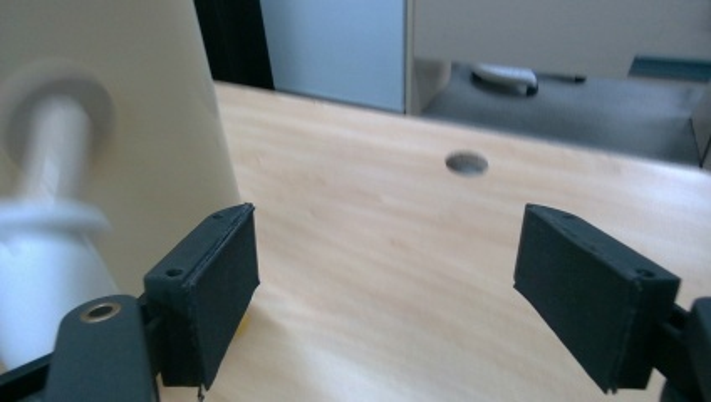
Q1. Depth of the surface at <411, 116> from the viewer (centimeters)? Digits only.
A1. 172

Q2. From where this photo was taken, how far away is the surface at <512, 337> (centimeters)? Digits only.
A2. 26

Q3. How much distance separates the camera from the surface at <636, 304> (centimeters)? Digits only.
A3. 6

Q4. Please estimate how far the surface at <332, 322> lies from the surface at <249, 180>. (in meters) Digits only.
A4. 0.22

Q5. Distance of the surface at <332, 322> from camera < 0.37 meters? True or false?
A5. True.

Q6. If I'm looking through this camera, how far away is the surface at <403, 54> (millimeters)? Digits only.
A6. 1530

